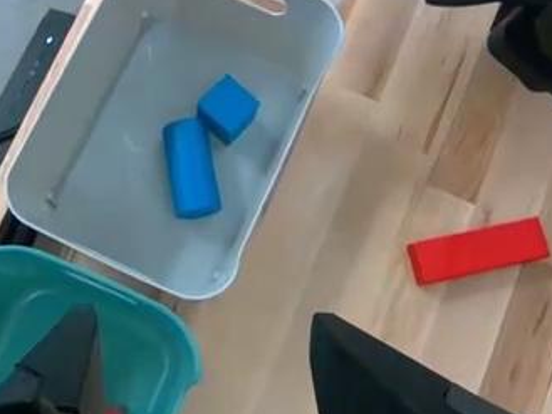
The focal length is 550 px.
[INFO] the blue cube at (229, 104) est. width: 0.035 m
[INFO] the red block at (453, 257) end-to-end length: 0.092 m
[INFO] the white bin at (173, 37) camera distance: 0.391 m
[INFO] the red block at (453, 257) est. width: 0.028 m
